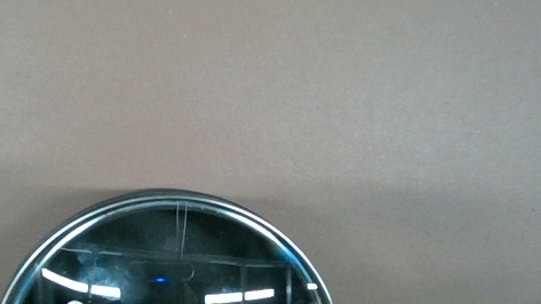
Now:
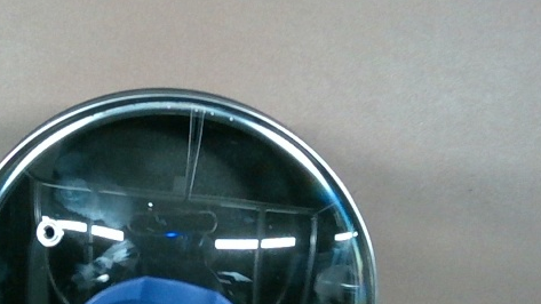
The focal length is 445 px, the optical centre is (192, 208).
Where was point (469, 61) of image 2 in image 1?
[403, 141]
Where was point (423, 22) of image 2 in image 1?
[365, 111]
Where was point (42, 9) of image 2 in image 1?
[47, 107]
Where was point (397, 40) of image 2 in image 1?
[345, 126]
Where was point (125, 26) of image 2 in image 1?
[119, 120]
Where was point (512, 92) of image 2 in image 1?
[439, 165]
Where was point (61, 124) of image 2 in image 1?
[80, 220]
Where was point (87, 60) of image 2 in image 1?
[87, 148]
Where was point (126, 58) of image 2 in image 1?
[120, 146]
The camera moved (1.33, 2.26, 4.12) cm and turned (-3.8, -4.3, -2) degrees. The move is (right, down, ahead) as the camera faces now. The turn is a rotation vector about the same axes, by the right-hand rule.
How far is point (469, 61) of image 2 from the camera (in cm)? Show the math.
Match in image 1: (403, 141)
Lens distortion: small
Without the rotation = (403, 141) rotated by (3.8, 4.3, 2) degrees = (451, 116)
Disparity in y = 116 - 61 = 55 px
Pixels from centre = 116 - 208 = -92 px
Depth = (focal length * move down - pixels from centre * move ahead) / disparity = (445 * 2.26 - (-92) * 4.12) / 55 = (1005.7 - (-379.04)) / 55 = 1384.74 / 55 = 25.2 cm
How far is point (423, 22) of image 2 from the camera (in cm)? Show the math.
Match in image 1: (365, 111)
Lens distortion: small
Without the rotation = (365, 111) rotated by (3.8, 4.3, 2) degrees = (412, 83)
Disparity in y = 83 - 22 = 61 px
Pixels from centre = 83 - 208 = -125 px
Depth = (focal length * move down - pixels from centre * move ahead) / disparity = (445 * 2.26 - (-125) * 4.12) / 61 = (1005.7 - (-515)) / 61 = 1520.7 / 61 = 24.9 cm
